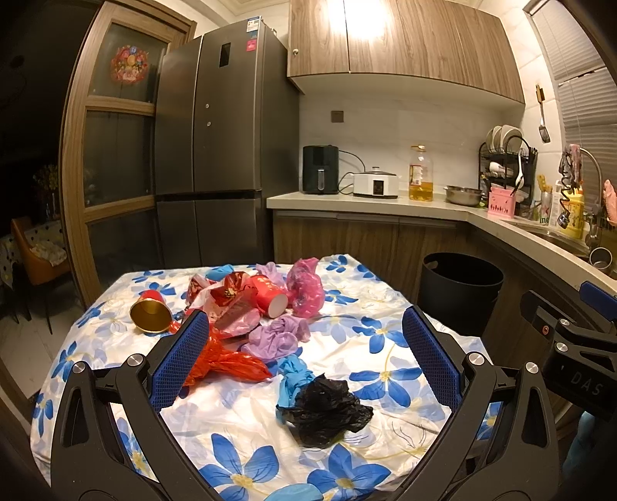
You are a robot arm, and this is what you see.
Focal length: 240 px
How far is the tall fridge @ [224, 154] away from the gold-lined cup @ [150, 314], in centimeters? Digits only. 86.1
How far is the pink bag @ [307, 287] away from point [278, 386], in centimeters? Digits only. 19.4
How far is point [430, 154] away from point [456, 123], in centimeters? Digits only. 33.7
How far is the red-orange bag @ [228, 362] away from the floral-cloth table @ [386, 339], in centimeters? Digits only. 26.1
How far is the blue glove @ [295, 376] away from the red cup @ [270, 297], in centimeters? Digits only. 16.8
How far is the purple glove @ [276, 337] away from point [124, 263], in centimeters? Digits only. 127.7
